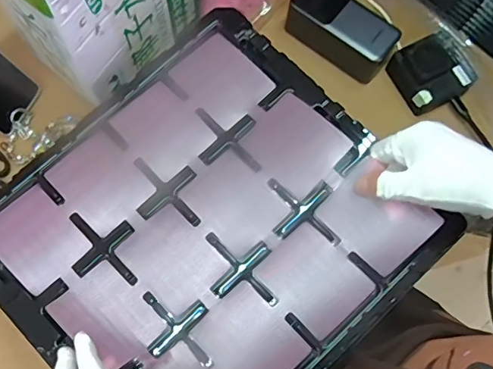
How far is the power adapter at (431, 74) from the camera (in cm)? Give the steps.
Edges: (399, 94), (462, 54)
Real span ≈ 9.0 cm
Span in the image = sqrt((462 - 399)^2 + (94 - 54)^2) = 75 px
Focal length ≈ 450 px
Depth = focal length * real span / span in the image = 450 * 9.0 / 75 = 54.0 cm
